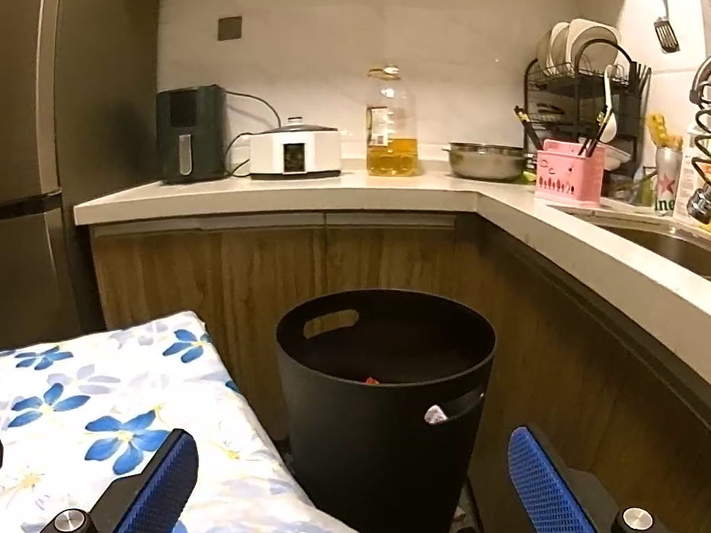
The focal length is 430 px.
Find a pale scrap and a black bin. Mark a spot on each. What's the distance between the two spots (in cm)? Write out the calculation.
Pale scrap: at (435, 413), depth ~ 34.9 cm
Black bin: at (384, 413), depth ~ 33.9 cm
Offset across the image ~ 4.4 cm
Depth offset = 34.9 - 33.9 = 1.0 cm
Distance = sqrt(offset across the image**2 + depth offset**2) = sqrt(4.4**2 + 1.0**2) = 4.5 cm
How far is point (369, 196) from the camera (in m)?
0.904
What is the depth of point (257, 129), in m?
1.341
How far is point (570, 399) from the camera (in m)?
0.531
